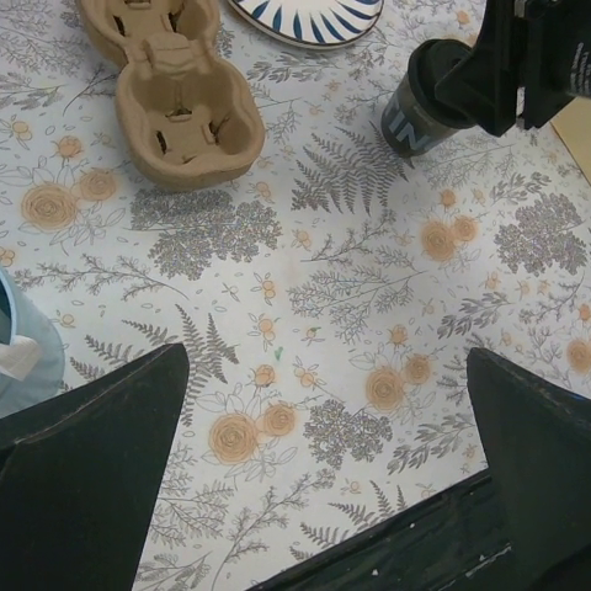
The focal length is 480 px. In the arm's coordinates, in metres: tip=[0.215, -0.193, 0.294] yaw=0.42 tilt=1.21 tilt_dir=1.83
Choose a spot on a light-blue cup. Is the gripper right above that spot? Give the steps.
Light-blue cup: at (8, 394)
Where the gripper would land: (193, 412)
Error right in the image ≈ -0.109 m
Error up in the image ≈ -0.003 m
Image right, in the arm's axes = (cos(yaw), sin(yaw)) = (cos(0.42), sin(0.42)) = (0.913, 0.408)
Image up, in the arm's axes = (-sin(yaw), cos(yaw)) = (-0.408, 0.913)
Move = error right × image right + error up × image up = -0.109 × (0.913, 0.408) + (-0.003) × (-0.408, 0.913) = (-0.098, -0.047) m
Target = tip + move = (0.215, -0.193) + (-0.098, -0.047) = (0.117, -0.240) m
Distance to move = √((-0.098)² + (-0.047)²) = 0.109 m
Lined up (within 0.02 m)? 0.109 ≥ 0.02, so no
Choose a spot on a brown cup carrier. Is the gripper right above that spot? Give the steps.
Brown cup carrier: at (185, 105)
Where the gripper would land: (193, 412)
Error right in the image ≈ -0.036 m
Error up in the image ≈ 0.255 m
Image right, in the arm's axes = (cos(yaw), sin(yaw)) = (cos(0.42), sin(0.42)) = (0.913, 0.408)
Image up, in the arm's axes = (-sin(yaw), cos(yaw)) = (-0.408, 0.913)
Move = error right × image right + error up × image up = -0.036 × (0.913, 0.408) + 0.255 × (-0.408, 0.913) = (-0.137, 0.218) m
Target = tip + move = (0.215, -0.193) + (-0.137, 0.218) = (0.078, 0.025) m
Distance to move = √((-0.137)² + 0.218²) = 0.257 m
Lined up (within 0.02 m)? 0.257 ≥ 0.02, so no
